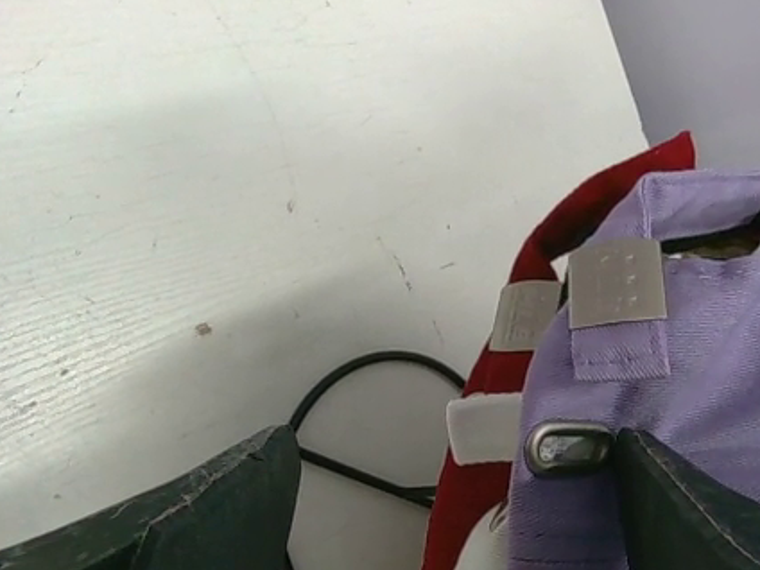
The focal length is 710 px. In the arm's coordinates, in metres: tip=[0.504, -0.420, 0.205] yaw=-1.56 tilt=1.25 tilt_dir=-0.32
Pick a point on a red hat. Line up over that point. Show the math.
Red hat: pixel (470, 488)
Spot straight below the gripper: (454, 444)
Gap right in the picture ≈ 0.020 m
Gap up in the picture ≈ -0.007 m
Picture right, in the arm's axes = (cos(yaw), sin(yaw)) = (cos(-1.56), sin(-1.56)) = (0.011, -1.000)
Picture up, in the arm's axes = (-sin(yaw), cos(yaw)) = (1.000, 0.011)
Move = gap right * picture right + gap up * picture up = 0.020 * (0.011, -1.000) + (-0.007) * (1.000, 0.011) = (-0.007, -0.020) m
Target = tip + move = (0.504, -0.420) + (-0.007, -0.020) = (0.497, -0.440) m
Distance to move = sqrt((-0.007)^2 + (-0.020)^2) = 0.021 m
Lined up before the move (within 0.02 m)? 0.021 >= 0.02, so no
